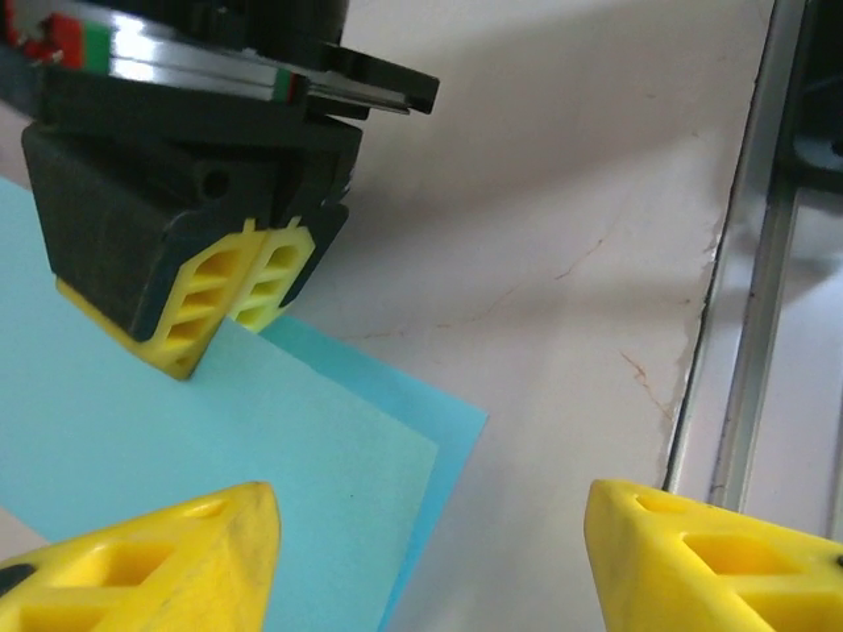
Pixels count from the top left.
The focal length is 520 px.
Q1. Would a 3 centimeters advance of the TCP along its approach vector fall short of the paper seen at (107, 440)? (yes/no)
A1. yes

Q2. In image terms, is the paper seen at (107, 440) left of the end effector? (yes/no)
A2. yes

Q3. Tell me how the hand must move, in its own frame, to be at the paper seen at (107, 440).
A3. 10.5 centimeters left; 3.8 centimeters down; 6.4 centimeters forward

